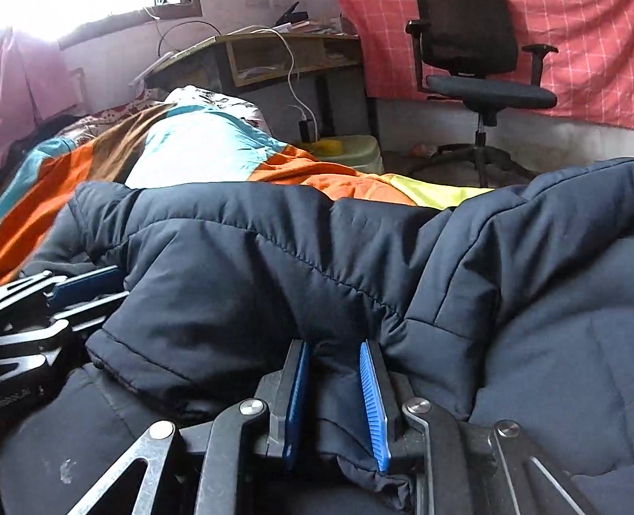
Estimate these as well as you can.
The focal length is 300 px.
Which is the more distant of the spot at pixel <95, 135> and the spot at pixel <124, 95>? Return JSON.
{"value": "spot at pixel <124, 95>"}
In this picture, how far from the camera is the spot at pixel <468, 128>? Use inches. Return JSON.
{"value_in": 52.5}
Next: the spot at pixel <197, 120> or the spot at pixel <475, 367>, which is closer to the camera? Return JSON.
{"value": "spot at pixel <475, 367>"}
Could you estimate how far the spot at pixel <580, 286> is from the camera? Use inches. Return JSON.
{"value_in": 3.1}
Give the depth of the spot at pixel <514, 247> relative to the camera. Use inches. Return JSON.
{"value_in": 3.7}
